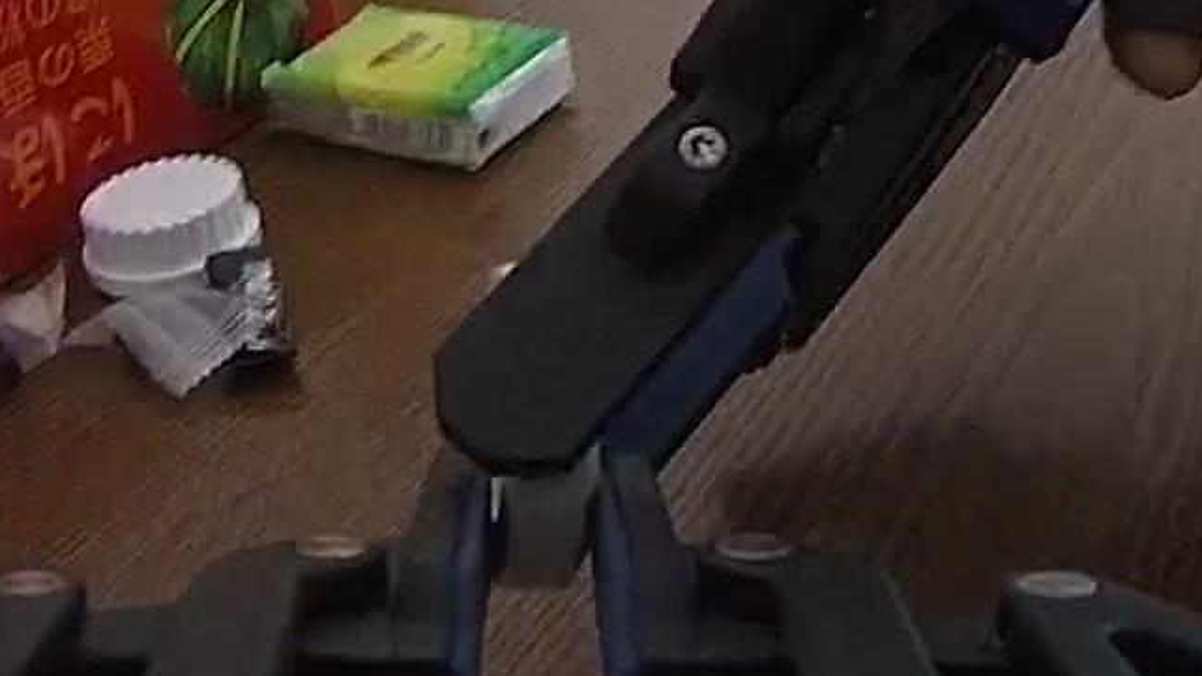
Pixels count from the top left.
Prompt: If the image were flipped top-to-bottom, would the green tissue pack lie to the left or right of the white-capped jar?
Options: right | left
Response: right

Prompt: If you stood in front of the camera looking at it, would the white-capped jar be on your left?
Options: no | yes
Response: no

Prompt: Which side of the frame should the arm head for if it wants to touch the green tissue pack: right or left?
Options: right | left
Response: left

